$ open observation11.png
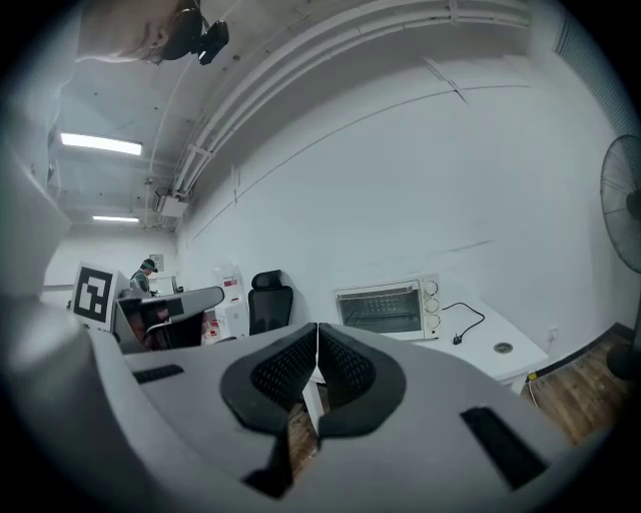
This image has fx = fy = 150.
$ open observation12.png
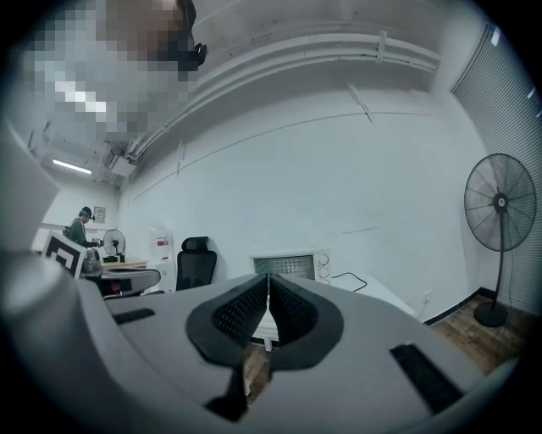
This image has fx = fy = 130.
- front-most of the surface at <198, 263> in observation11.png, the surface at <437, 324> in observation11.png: The surface at <437, 324> in observation11.png
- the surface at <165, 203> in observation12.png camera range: 163 cm
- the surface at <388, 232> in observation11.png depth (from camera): 87 cm
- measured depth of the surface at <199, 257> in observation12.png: 114 cm
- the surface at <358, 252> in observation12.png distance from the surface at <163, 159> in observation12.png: 318 cm
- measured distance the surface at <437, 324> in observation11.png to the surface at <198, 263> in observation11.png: 364 cm
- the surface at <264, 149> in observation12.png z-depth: 118 cm
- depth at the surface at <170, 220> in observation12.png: 153 cm
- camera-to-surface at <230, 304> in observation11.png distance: 150 cm
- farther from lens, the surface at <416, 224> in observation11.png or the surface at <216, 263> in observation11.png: The surface at <216, 263> in observation11.png
